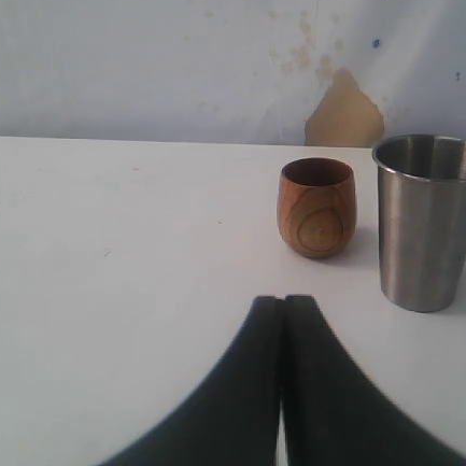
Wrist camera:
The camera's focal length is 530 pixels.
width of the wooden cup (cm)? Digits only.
7.1
